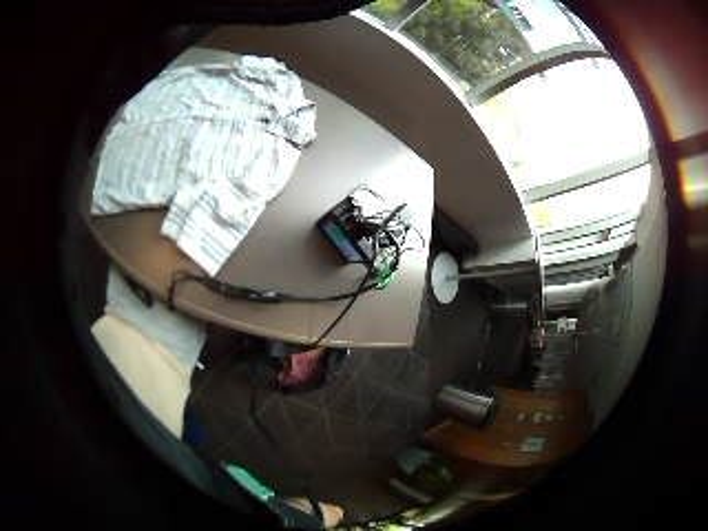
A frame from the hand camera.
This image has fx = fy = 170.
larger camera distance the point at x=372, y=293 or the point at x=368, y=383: point at x=368, y=383
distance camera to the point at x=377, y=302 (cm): 54
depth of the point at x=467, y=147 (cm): 104
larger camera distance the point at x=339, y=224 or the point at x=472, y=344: point at x=472, y=344
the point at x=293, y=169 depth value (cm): 44
